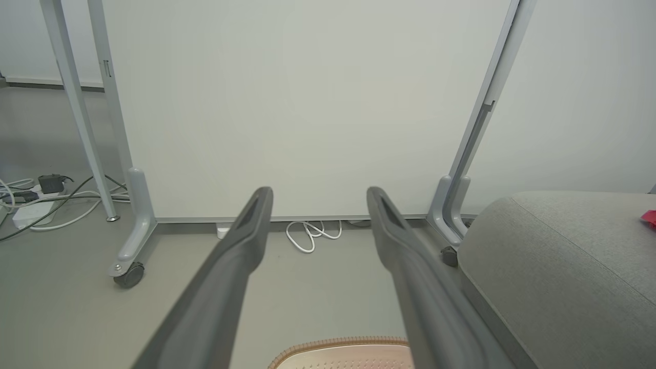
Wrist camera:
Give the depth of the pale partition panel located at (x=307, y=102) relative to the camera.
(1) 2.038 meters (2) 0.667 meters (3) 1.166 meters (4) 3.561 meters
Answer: (2) 0.667 meters
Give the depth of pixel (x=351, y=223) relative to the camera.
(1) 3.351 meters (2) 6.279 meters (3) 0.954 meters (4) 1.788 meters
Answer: (3) 0.954 meters
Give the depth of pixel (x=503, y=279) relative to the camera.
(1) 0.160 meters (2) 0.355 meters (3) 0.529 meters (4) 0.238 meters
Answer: (3) 0.529 meters
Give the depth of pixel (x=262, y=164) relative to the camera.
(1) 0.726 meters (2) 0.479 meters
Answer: (1) 0.726 meters
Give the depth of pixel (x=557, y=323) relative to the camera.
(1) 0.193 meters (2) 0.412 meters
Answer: (2) 0.412 meters
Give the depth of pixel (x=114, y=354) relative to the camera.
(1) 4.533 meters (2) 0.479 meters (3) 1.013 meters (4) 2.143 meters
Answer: (2) 0.479 meters
